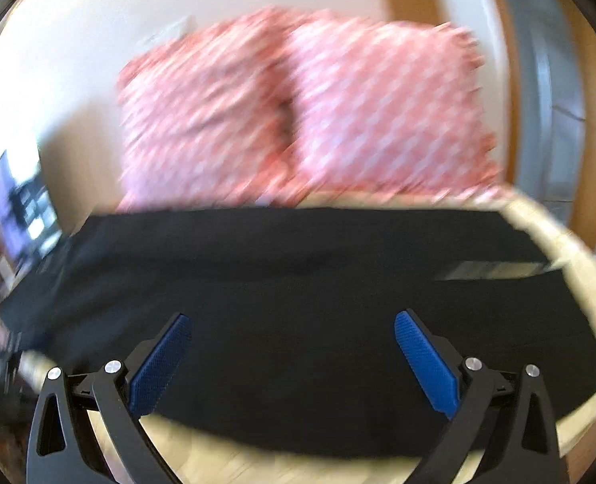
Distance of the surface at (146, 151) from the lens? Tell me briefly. Measured from the camera, the surface at (146, 151) is 47.3 cm away.
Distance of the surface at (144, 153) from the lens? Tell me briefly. Measured from the camera, the surface at (144, 153) is 47.4 cm away.
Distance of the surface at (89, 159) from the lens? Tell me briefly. Measured from the camera, the surface at (89, 159) is 62.8 cm away.
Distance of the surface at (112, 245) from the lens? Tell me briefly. Measured from the camera, the surface at (112, 245) is 31.9 cm away.
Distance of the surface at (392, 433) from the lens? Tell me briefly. Measured from the camera, the surface at (392, 433) is 10.2 cm away.
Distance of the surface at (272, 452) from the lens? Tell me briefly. Measured from the camera, the surface at (272, 452) is 10.1 cm away.
